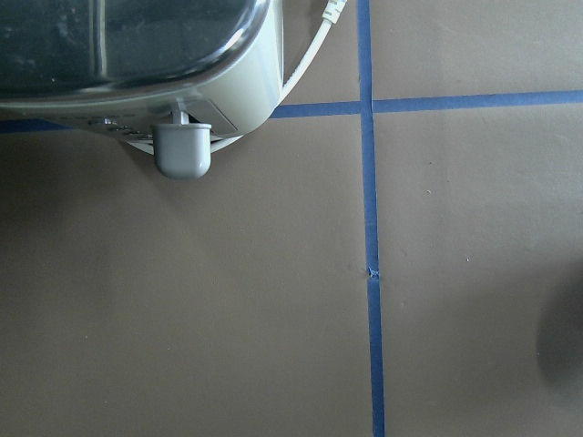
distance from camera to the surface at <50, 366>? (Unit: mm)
351 mm.
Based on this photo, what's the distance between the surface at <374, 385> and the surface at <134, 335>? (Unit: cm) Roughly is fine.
20 cm.
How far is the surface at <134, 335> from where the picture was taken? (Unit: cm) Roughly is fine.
35 cm.
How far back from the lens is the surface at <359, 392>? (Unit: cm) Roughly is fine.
35 cm.
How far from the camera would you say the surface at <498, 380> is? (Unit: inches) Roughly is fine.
14 in.
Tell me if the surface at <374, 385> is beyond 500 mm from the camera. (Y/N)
N.
